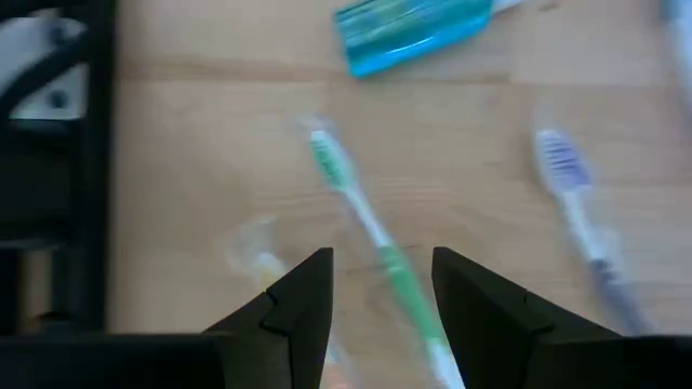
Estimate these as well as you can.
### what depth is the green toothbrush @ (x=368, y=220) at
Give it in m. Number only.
0.184

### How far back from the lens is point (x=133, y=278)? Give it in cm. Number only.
20.6

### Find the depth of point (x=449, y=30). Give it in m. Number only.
0.168

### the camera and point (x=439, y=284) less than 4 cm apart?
No

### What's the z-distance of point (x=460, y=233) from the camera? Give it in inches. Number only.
6.9

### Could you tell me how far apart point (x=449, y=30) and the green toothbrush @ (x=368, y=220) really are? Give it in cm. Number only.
10.2

